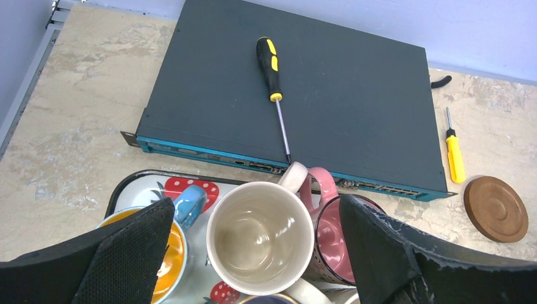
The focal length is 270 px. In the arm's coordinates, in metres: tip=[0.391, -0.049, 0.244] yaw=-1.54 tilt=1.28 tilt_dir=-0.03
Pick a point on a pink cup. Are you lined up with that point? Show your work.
Pink cup: pixel (328, 269)
Spot straight below the gripper: (232, 247)
Offset right in the picture ≈ 0.080 m
Offset up in the picture ≈ -0.030 m
Picture right, in the arm's axes = (cos(yaw), sin(yaw)) = (cos(-1.54), sin(-1.54)) = (0.031, -1.000)
Picture up, in the arm's axes = (-sin(yaw), cos(yaw)) = (1.000, 0.031)
Move = offset right × picture right + offset up × picture up = 0.080 × (0.031, -1.000) + (-0.030) × (1.000, 0.031) = (-0.028, -0.081) m
New position = tip + move = (0.391, -0.049) + (-0.028, -0.081) = (0.363, -0.130) m
Length of the move = √((-0.028)² + (-0.081)²) = 0.086 m
Lined up (within 0.02 m)? 0.086 ≥ 0.02, so no
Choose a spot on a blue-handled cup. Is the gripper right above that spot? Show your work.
Blue-handled cup: pixel (189, 202)
Spot straight below the gripper: (232, 247)
Offset right in the picture ≈ -0.050 m
Offset up in the picture ≈ 0.030 m
Picture right, in the arm's axes = (cos(yaw), sin(yaw)) = (cos(-1.54), sin(-1.54)) = (0.031, -1.000)
Picture up, in the arm's axes = (-sin(yaw), cos(yaw)) = (1.000, 0.031)
Move = offset right × picture right + offset up × picture up = -0.050 × (0.031, -1.000) + 0.030 × (1.000, 0.031) = (0.028, 0.051) m
New position = tip + move = (0.391, -0.049) + (0.028, 0.051) = (0.419, 0.002) m
Length of the move = √(0.028² + 0.051²) = 0.058 m
Lined up (within 0.02 m)? 0.058 ≥ 0.02, so no
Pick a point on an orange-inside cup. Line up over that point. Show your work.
Orange-inside cup: pixel (172, 266)
Spot straight below the gripper: (232, 247)
Offset right in the picture ≈ -0.055 m
Offset up in the picture ≈ -0.029 m
Picture right, in the arm's axes = (cos(yaw), sin(yaw)) = (cos(-1.54), sin(-1.54)) = (0.031, -1.000)
Picture up, in the arm's axes = (-sin(yaw), cos(yaw)) = (1.000, 0.031)
Move = offset right × picture right + offset up × picture up = -0.055 × (0.031, -1.000) + (-0.029) × (1.000, 0.031) = (-0.031, 0.054) m
New position = tip + move = (0.391, -0.049) + (-0.031, 0.054) = (0.360, 0.005) m
Length of the move = √((-0.031)² + 0.054²) = 0.062 m
Lined up to begin with (within 0.02 m)? 0.062 ≥ 0.02, so no
